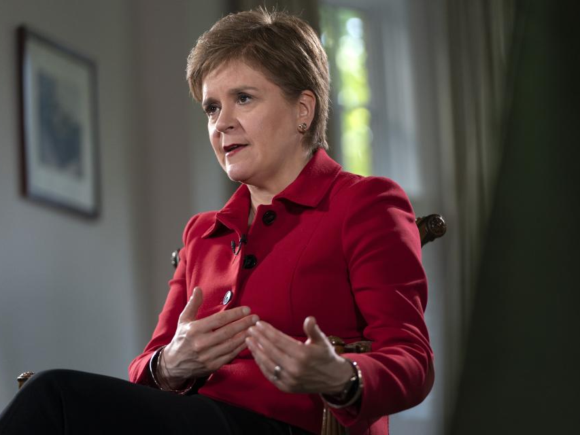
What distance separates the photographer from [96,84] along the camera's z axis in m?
8.10

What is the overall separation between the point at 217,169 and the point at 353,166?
44.0 inches

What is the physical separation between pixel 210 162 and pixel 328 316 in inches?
208

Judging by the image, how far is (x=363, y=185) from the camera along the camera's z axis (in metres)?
3.38

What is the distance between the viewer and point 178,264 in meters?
4.18

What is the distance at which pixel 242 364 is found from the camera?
3.26m

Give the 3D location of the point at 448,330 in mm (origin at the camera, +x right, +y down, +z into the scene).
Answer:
(863, 617, 9138)

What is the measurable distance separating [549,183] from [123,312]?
3.24m

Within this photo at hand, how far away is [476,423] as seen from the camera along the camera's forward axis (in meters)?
9.55

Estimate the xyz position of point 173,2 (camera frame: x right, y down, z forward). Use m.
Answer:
(-0.59, -1.09, 8.47)

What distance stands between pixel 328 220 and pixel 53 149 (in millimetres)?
4158

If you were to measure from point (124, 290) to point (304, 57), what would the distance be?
182 inches

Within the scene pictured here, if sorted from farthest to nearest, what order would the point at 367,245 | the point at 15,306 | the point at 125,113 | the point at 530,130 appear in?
the point at 530,130, the point at 125,113, the point at 15,306, the point at 367,245

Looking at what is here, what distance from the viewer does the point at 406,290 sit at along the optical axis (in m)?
3.08

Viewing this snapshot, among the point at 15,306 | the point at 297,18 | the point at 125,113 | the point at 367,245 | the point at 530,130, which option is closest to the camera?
the point at 367,245

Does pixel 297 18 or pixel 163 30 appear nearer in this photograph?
pixel 297 18

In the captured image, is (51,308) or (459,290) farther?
(459,290)

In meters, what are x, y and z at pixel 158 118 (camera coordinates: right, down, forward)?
(-0.67, -0.51, 8.58)

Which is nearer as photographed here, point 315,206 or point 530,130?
point 315,206

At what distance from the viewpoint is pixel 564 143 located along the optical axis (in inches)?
405

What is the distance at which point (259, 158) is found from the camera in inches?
142

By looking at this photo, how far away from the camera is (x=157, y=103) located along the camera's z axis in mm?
8604

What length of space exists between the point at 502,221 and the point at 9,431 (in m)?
7.81
